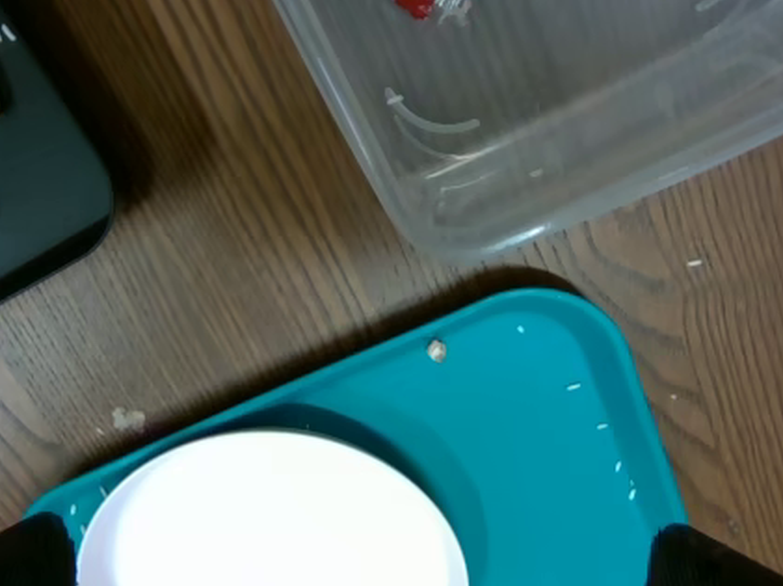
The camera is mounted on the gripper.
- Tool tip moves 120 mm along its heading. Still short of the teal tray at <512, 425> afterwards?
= yes
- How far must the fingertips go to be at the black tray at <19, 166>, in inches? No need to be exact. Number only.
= 9
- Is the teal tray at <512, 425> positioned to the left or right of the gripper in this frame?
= right
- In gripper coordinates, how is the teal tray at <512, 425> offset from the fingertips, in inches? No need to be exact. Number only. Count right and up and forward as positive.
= [3, -4, 7]
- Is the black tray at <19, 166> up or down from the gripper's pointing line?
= up
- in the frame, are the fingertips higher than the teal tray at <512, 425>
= no
